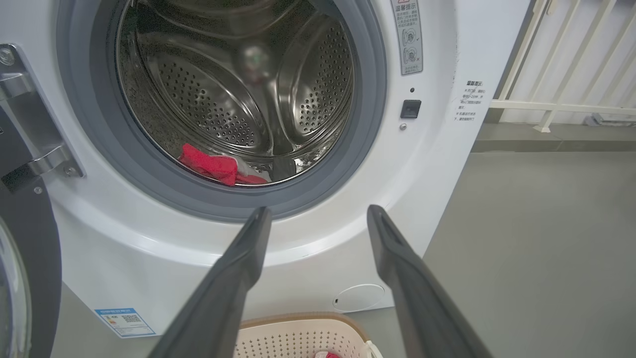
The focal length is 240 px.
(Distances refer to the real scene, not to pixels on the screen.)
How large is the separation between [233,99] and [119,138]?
36.3cm

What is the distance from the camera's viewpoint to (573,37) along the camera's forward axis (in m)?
1.144

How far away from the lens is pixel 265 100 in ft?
1.971

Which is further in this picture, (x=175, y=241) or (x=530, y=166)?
(x=530, y=166)

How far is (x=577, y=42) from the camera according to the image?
1158 millimetres

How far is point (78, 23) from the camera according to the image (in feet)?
0.640

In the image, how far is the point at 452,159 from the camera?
1.068ft

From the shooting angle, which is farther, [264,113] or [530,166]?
[530,166]

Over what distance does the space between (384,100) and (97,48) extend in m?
0.301

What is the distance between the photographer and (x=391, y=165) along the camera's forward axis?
1.103 ft

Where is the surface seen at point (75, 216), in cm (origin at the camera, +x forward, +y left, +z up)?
(28.6, 30.0, -2.8)

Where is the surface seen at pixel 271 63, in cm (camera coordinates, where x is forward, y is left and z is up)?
(54.6, 10.8, 29.5)

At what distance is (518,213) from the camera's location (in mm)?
889

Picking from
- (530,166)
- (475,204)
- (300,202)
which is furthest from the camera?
(530,166)

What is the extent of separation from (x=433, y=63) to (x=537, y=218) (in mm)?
933

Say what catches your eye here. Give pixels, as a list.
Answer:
- metal door hinge (30, 130)

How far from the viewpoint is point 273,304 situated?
454 millimetres

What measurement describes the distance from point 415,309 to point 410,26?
27.5 cm
